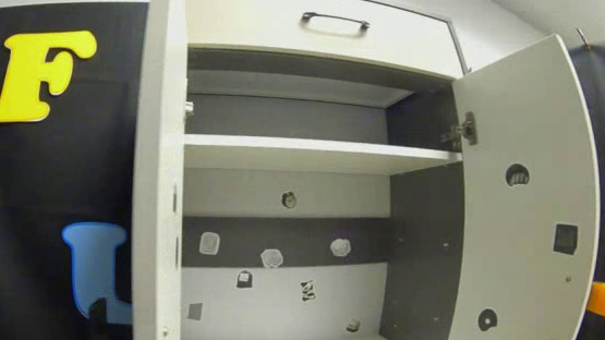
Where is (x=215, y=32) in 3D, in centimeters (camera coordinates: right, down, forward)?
(-3.6, -7.3, 14.7)

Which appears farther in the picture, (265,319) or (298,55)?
(265,319)

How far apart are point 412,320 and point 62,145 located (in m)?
0.28

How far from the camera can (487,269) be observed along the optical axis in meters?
0.15

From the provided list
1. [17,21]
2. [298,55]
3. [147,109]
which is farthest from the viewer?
[17,21]

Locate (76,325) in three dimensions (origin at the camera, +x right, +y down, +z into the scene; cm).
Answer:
(-15.5, 12.8, 18.7)

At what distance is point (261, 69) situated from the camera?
173 mm

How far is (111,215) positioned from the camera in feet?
0.70

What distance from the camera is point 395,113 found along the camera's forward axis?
0.809ft

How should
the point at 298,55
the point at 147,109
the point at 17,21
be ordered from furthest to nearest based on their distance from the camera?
the point at 17,21, the point at 298,55, the point at 147,109

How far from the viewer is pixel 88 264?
0.20m

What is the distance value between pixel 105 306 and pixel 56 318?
1.63 inches

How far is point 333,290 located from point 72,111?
0.793 ft

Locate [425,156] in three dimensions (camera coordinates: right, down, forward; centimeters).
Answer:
(6.4, -0.9, 17.2)

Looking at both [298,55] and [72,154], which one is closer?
[298,55]

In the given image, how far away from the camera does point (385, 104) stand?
248mm

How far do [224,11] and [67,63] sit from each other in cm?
16.1

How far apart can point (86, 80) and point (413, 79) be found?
9.08 inches

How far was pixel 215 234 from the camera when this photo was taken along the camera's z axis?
0.21 meters

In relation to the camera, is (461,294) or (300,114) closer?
(461,294)

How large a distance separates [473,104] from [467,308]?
0.377ft

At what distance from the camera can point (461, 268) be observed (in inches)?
6.52

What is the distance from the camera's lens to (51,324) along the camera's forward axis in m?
0.18
